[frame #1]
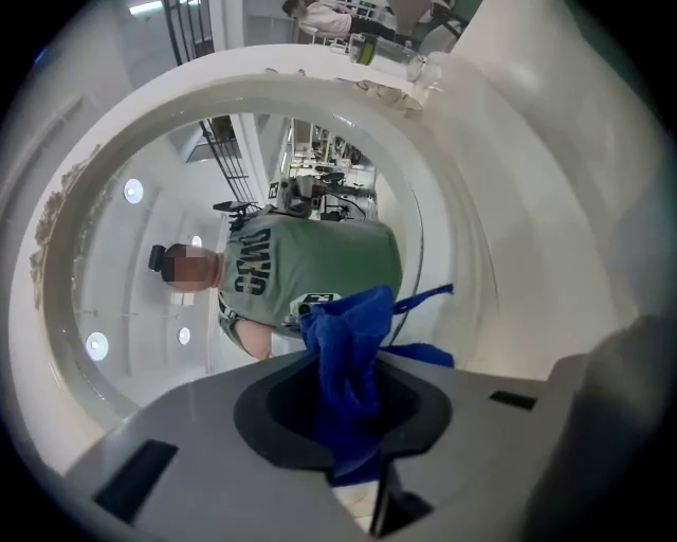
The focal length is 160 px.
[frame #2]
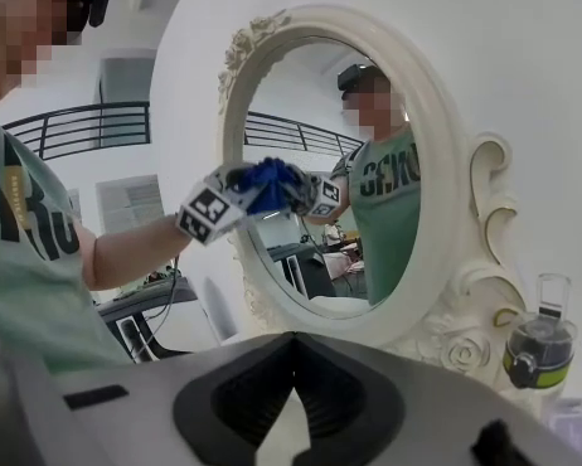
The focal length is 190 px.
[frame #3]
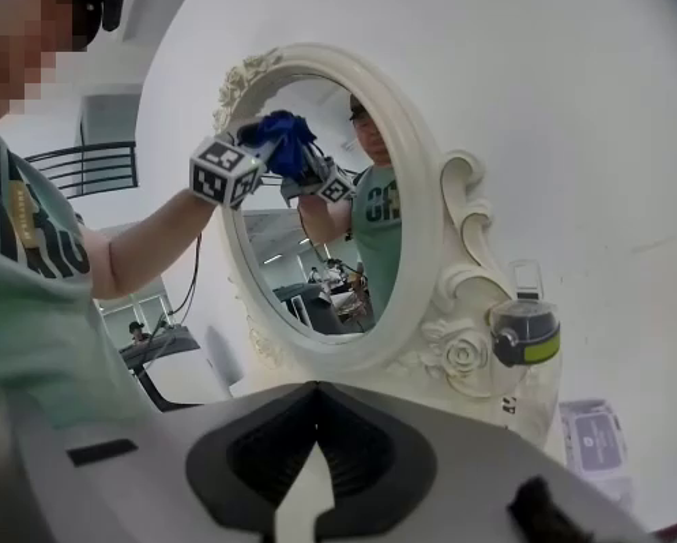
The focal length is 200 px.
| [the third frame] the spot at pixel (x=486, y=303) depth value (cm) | 22.1 |
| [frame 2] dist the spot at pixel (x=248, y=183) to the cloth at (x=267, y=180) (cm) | 3.9 |
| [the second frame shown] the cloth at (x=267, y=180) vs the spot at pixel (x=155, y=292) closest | cloth at (x=267, y=180) |
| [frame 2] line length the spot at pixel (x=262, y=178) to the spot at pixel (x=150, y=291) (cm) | 77.9 |
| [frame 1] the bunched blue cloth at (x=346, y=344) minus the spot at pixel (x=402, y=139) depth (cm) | -8.0 |
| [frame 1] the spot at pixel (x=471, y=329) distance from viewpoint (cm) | 11.0 |
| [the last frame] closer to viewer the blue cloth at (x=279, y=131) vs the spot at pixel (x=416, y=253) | spot at pixel (x=416, y=253) |
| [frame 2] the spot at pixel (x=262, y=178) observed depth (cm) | 37.3 |
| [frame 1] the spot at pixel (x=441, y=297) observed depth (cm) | 11.9 |
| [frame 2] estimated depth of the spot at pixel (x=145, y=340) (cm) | 58.0 |
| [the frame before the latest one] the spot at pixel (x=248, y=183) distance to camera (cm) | 37.6 |
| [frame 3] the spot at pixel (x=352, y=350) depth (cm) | 34.9 |
